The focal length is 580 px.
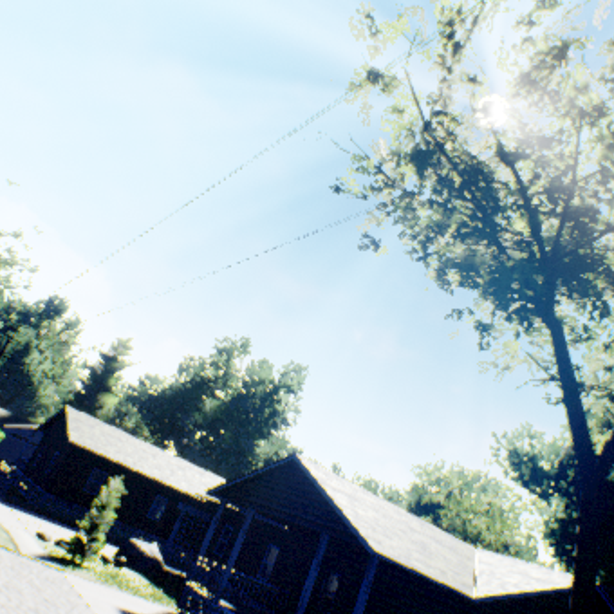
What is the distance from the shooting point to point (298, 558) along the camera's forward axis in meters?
27.5

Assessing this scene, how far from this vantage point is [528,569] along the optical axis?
75.1 ft

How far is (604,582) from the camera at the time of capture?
35630 mm

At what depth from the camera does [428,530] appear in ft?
77.8

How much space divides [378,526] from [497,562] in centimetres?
764

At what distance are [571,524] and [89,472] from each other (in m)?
34.0

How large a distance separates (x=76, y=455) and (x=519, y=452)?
30.3 meters

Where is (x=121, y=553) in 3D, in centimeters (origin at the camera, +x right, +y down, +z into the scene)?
(-941, 1247, 3038)

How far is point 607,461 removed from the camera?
13161 millimetres

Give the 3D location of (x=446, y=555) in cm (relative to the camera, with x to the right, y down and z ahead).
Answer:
(505, 886, 2140)

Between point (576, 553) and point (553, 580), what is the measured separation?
1072 cm

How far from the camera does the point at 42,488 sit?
39.7m

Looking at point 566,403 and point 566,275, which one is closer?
point 566,403

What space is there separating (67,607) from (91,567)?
870cm

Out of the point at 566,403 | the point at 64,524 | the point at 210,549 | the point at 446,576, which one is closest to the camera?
the point at 566,403

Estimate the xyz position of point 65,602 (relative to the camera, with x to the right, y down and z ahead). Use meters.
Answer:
(-6.95, 8.46, 17.30)

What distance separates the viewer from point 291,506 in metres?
21.4

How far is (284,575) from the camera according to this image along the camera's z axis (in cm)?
2771

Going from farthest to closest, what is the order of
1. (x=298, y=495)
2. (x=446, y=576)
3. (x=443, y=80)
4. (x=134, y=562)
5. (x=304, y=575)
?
1. (x=134, y=562)
2. (x=304, y=575)
3. (x=298, y=495)
4. (x=446, y=576)
5. (x=443, y=80)

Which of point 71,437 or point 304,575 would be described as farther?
point 71,437

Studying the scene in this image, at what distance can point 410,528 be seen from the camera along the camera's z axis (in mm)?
21933

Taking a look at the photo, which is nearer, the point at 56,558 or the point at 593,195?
the point at 593,195

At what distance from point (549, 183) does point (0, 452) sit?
79.4 metres
